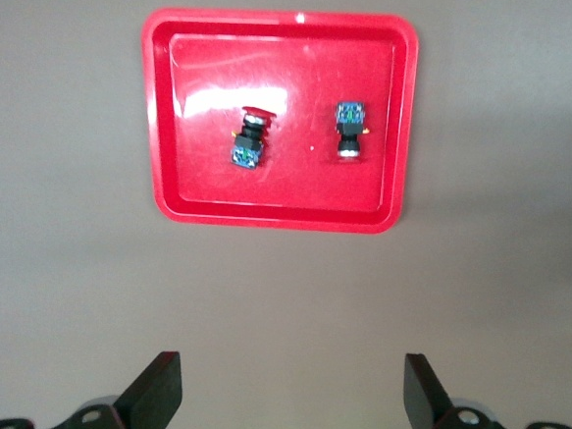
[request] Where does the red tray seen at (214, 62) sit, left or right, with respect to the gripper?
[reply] left
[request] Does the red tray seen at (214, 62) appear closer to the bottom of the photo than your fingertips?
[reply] no
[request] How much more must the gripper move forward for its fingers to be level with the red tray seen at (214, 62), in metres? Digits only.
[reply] 0.345
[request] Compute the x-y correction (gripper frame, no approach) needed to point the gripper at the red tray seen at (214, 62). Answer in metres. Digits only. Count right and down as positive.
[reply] -0.122, -0.252
